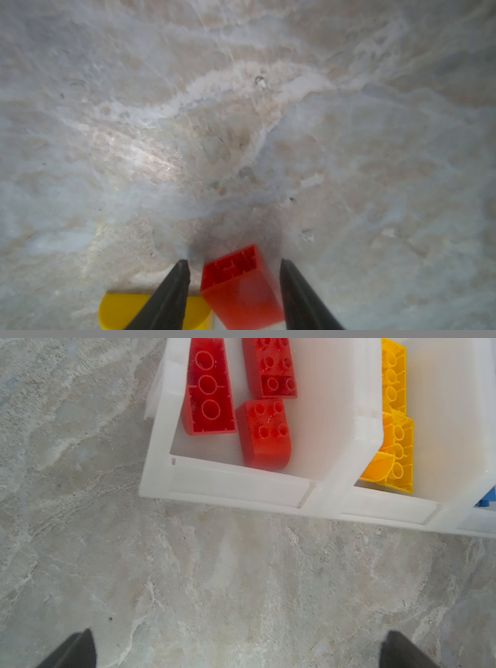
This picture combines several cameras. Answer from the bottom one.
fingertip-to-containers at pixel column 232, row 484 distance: 10.6 cm
